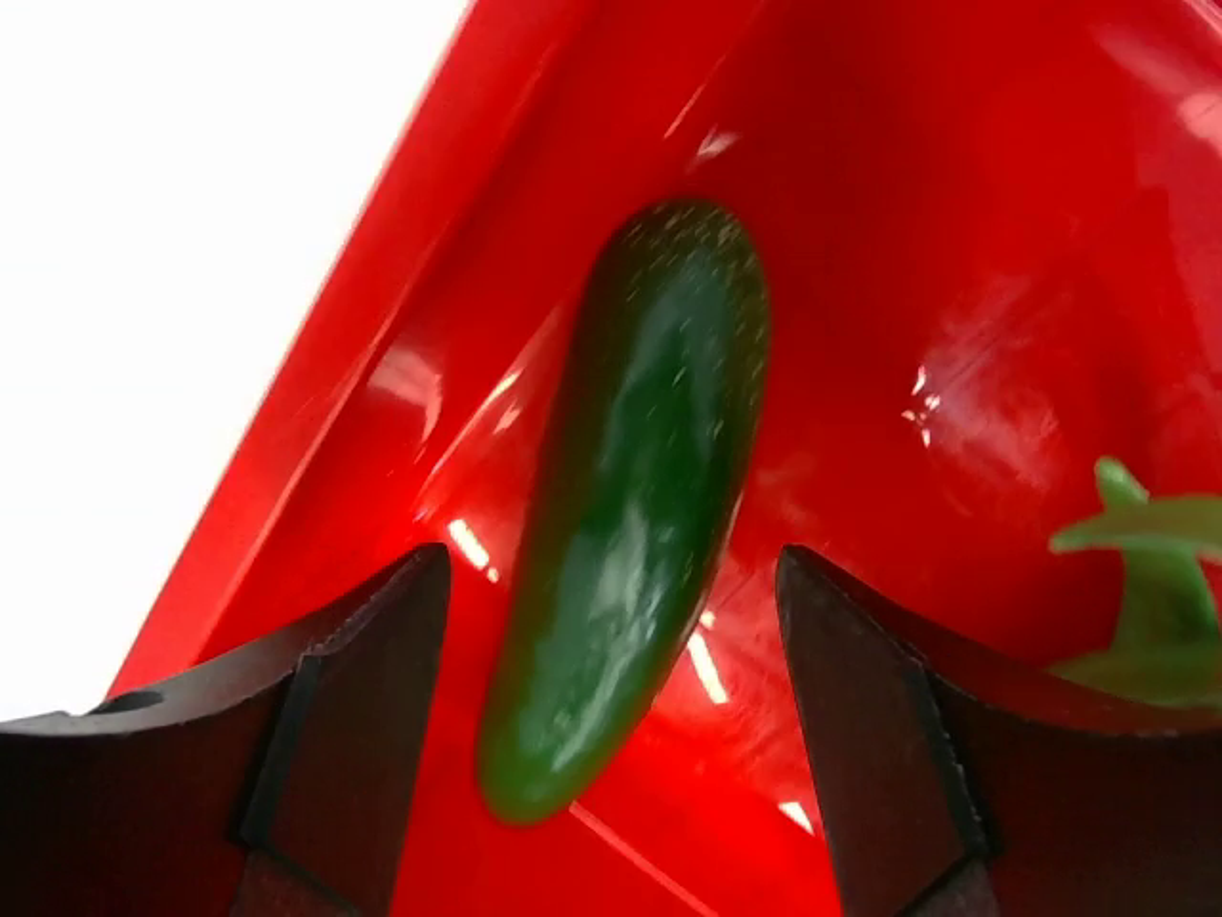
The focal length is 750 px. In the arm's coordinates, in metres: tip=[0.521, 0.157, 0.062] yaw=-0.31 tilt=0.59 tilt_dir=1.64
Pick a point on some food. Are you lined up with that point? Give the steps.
Food: at (640, 518)
Where the gripper would land: (614, 556)
Offset right in the picture ≈ 0.005 m
Offset up in the picture ≈ 0.009 m
Picture right, in the arm's axes = (cos(yaw), sin(yaw)) = (cos(-0.31), sin(-0.31)) = (0.952, -0.305)
Picture up, in the arm's axes = (-sin(yaw), cos(yaw)) = (0.305, 0.952)
Move = offset right × picture right + offset up × picture up = 0.005 × (0.952, -0.305) + 0.009 × (0.305, 0.952) = (0.008, 0.007) m
New position = tip + move = (0.521, 0.157) + (0.008, 0.007) = (0.529, 0.164) m
Length of the move = √(0.008² + 0.007²) = 0.011 m
Lined up (within 0.02 m)? 0.011 < 0.02, so yes
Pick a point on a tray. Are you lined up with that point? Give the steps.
Tray: at (917, 191)
Where the gripper would land: (614, 556)
Offset right in the picture ≈ 0.055 m
Offset up in the picture ≈ 0.070 m
Picture right, in the arm's axes = (cos(yaw), sin(yaw)) = (cos(-0.31), sin(-0.31)) = (0.952, -0.305)
Picture up, in the arm's axes = (-sin(yaw), cos(yaw)) = (0.305, 0.952)
Move = offset right × picture right + offset up × picture up = 0.055 × (0.952, -0.305) + 0.070 × (0.305, 0.952) = (0.074, 0.050) m
New position = tip + move = (0.521, 0.157) + (0.074, 0.050) = (0.595, 0.207) m
Length of the move = √(0.074² + 0.050²) = 0.089 m
Lined up (within 0.02 m)? 0.089 ≥ 0.02, so no
